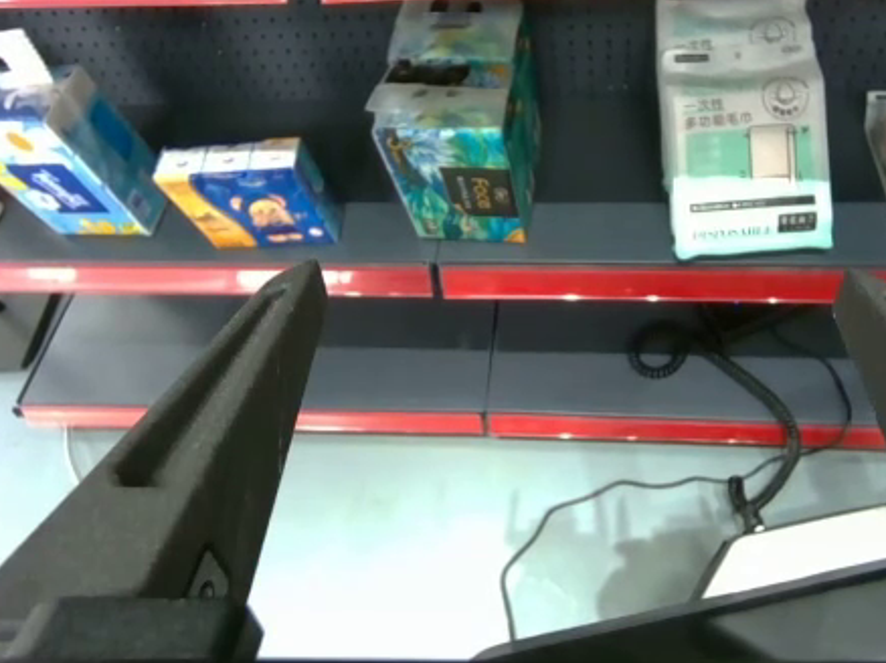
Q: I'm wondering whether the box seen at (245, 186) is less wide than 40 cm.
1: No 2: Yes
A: 2
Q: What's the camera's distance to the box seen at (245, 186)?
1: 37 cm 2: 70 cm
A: 2
